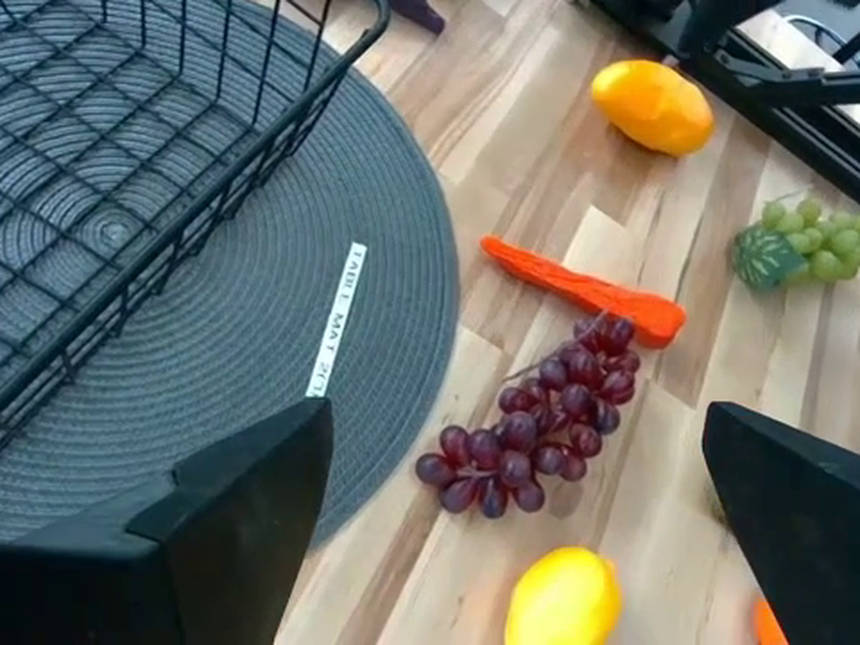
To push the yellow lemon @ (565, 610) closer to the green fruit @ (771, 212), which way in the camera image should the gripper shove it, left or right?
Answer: right
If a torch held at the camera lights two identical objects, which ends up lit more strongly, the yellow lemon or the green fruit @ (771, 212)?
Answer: the yellow lemon
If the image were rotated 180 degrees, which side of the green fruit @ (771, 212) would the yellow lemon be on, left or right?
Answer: right
